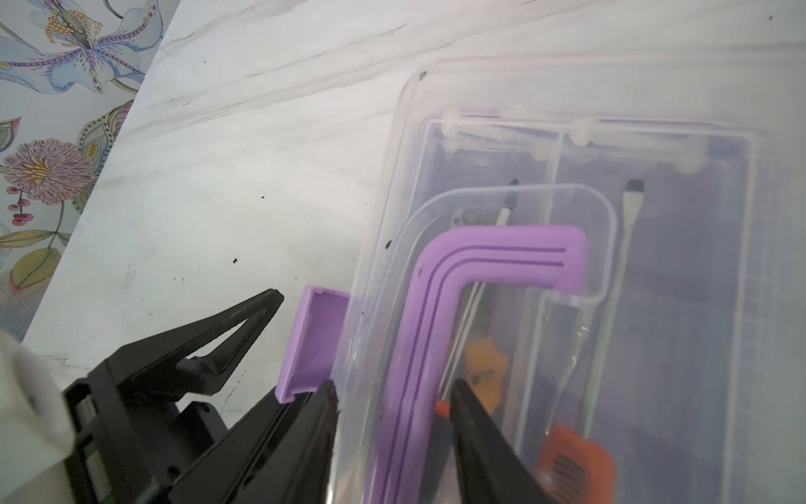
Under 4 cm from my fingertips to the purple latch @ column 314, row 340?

no

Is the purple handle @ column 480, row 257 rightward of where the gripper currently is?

yes

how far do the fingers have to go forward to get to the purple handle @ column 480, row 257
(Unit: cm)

2.2

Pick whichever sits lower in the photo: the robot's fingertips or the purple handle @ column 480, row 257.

the robot's fingertips

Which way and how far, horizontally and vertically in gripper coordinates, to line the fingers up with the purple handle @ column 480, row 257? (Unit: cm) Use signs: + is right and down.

3.1, -3.9

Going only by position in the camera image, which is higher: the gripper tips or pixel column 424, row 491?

the gripper tips

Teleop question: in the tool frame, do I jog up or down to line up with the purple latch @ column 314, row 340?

down

